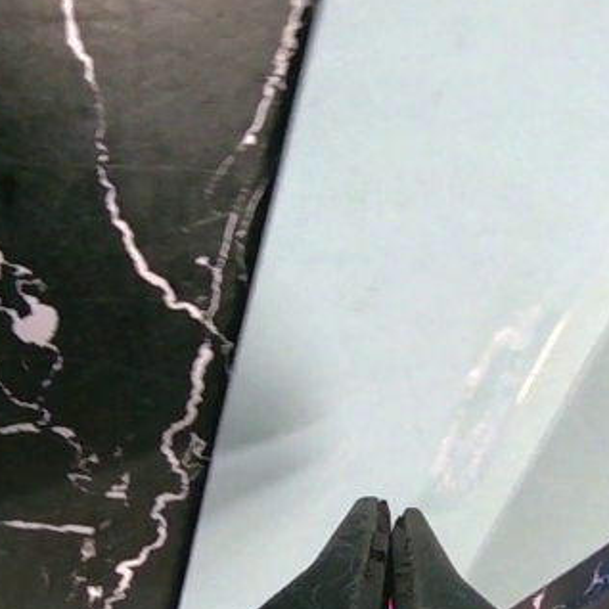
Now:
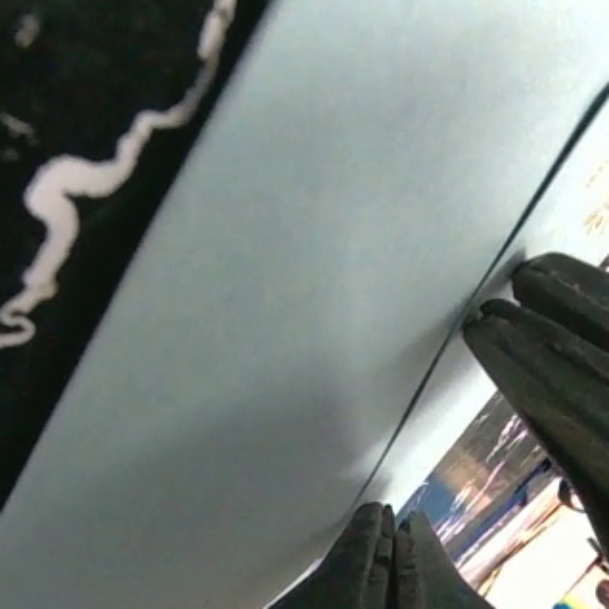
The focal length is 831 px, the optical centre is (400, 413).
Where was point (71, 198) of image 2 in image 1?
[129, 567]
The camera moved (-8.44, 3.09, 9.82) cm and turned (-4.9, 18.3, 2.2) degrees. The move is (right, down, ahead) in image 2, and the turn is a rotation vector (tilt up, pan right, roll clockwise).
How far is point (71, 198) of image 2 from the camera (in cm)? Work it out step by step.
Match in image 1: (129, 567)
Lens distortion: small
Without the rotation = (129, 567) rotated by (4.9, -18.3, -2.2) degrees = (-199, 532)
Parallax in y = 532 − 198 = 334 px
Pixels from centre = 532 − 413 = 119 px
Depth = (focal length × move down − pixels from centre × move ahead) / parallax = (831 × 3.09 − 119 × 9.82) / 334 = (2567.79 − 1168.58) / 334 = 1399.21 / 334 = 4.2 cm
